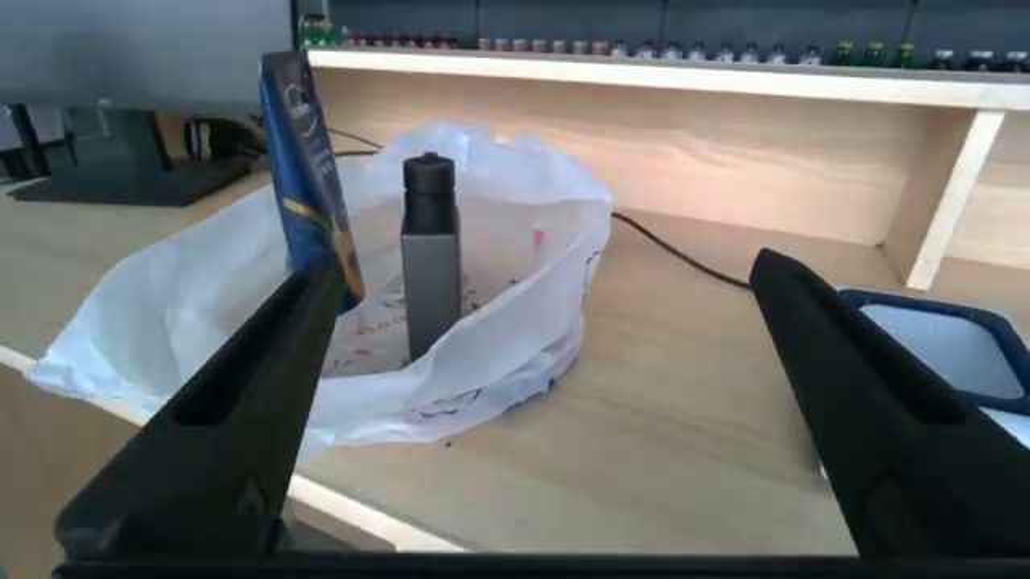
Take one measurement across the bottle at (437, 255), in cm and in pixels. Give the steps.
Real size ≈ 2.7 cm
Edges: (401, 258), (459, 254)
Apparent size = sqrt((459 - 401)^2 + (258 - 254)^2) = 58 px
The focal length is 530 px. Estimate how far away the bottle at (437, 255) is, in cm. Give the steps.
Distance = focal length * real size / apparent size = 530 * 2.7 / 58 = 24.7 cm
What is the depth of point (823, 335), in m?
0.095
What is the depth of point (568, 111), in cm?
58.9
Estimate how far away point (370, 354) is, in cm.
31.6
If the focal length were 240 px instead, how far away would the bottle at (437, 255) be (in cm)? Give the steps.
Distance = focal length * real size / apparent size = 240 * 2.7 / 58 = 11.2 cm
